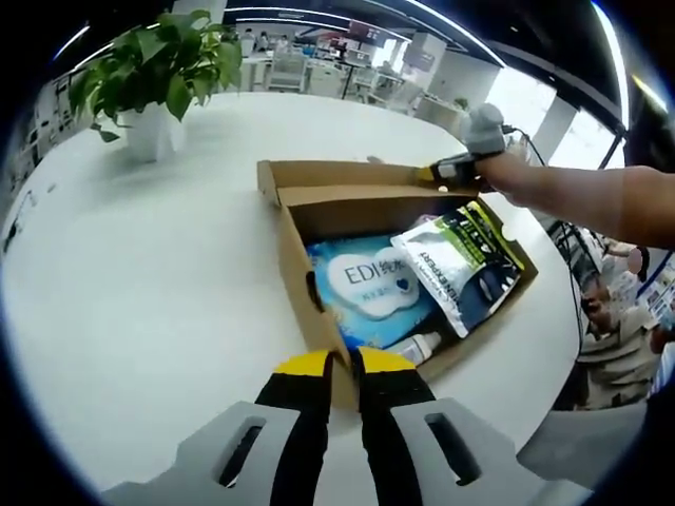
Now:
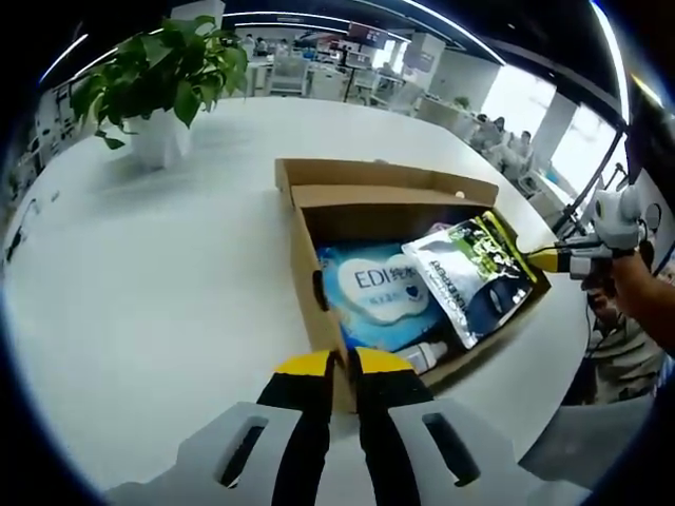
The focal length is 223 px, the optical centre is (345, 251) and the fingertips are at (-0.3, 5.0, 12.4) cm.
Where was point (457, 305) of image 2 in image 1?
[449, 295]
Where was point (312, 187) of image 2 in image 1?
[299, 187]
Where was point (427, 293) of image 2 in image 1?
[418, 285]
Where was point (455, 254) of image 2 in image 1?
[443, 245]
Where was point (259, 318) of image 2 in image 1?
[251, 316]
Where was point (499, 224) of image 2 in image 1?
[484, 213]
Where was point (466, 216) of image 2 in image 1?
[452, 207]
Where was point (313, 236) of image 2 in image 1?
[302, 235]
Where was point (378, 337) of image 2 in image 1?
[373, 333]
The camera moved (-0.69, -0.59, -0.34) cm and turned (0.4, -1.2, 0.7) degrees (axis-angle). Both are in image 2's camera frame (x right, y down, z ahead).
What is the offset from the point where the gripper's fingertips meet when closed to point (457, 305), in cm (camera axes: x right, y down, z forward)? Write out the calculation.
Same point in image 1: (449, 295)
Lens distortion: too large to triangulate
Depth ~ 18.2 cm
Right of the camera ~ 10.3 cm
Down from the camera ~ 5.0 cm
Offset = (right, down, depth) - fingertips = (10.3, 5.0, 18.2) - (-0.3, 5.0, 12.4) = (10.6, 0.0, 5.8) cm
Between the fingers? no
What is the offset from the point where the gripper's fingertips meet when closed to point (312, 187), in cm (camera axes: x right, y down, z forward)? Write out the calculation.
Same point in image 1: (299, 187)
Lens distortion: small
With the camera's turn undone = (299, 187) rotated by (-0.4, 1.2, -0.7) degrees = (303, 189)
Disparity in x = 303 - 312 = -9 px, too small to triangulate
Depth ~ 30.9 cm
Right of the camera ~ -4.7 cm
Down from the camera ~ -9.2 cm
Offset = (right, down, depth) - fingertips = (-4.7, -9.2, 30.9) - (-0.3, 5.0, 12.4) = (-4.4, -14.2, 18.5) cm
Between the fingers? no
